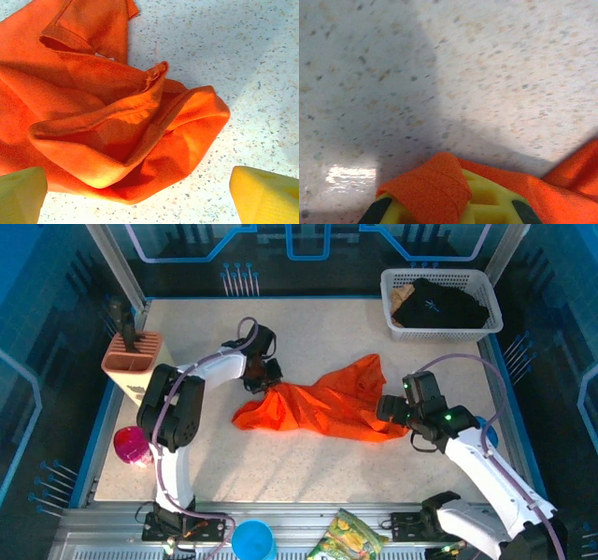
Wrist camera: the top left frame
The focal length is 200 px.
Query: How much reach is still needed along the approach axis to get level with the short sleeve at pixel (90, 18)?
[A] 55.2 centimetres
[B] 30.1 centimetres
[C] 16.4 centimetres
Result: [C]
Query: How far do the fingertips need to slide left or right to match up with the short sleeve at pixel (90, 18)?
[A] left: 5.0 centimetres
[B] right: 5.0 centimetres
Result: [A]
